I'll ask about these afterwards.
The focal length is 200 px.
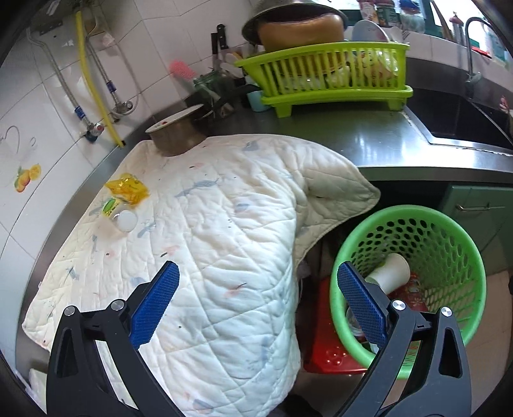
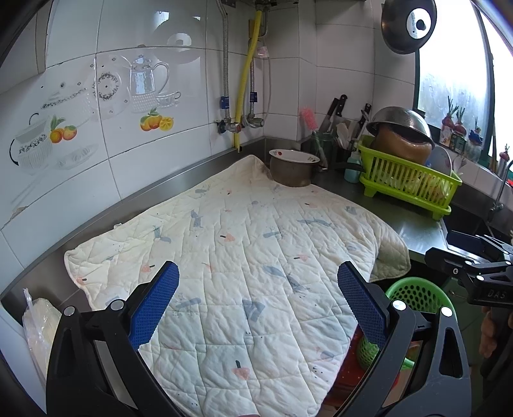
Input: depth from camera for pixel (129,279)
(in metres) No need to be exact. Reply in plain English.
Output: From the lens, pixel (129,279) is about 0.33 meters away.
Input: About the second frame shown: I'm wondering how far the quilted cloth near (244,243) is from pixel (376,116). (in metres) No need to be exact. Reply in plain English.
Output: A straight line from pixel (376,116) to the quilted cloth near (244,243) would be 0.61 meters long.
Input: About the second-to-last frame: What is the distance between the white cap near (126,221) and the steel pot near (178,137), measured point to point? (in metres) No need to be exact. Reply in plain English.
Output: The real-world distance between the white cap near (126,221) and the steel pot near (178,137) is approximately 0.26 meters.
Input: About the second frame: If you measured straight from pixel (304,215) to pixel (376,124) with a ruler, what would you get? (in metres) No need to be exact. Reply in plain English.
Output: Pixel (376,124) lies at a distance from pixel (304,215) of about 0.42 meters.
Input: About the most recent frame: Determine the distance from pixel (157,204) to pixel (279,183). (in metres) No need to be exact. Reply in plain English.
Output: Measured point to point, pixel (157,204) and pixel (279,183) are 0.41 meters apart.
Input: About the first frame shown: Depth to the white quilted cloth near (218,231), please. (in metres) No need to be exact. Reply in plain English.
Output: Relative to the camera, the white quilted cloth near (218,231) sits at a depth of 0.26 meters.
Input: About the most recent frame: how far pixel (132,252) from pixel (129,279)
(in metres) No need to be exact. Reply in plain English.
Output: The estimated distance from pixel (129,279) to pixel (132,252) is 0.09 meters.
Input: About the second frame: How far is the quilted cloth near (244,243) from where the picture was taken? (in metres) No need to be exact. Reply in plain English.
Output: The picture puts the quilted cloth near (244,243) at a depth of 0.45 meters.
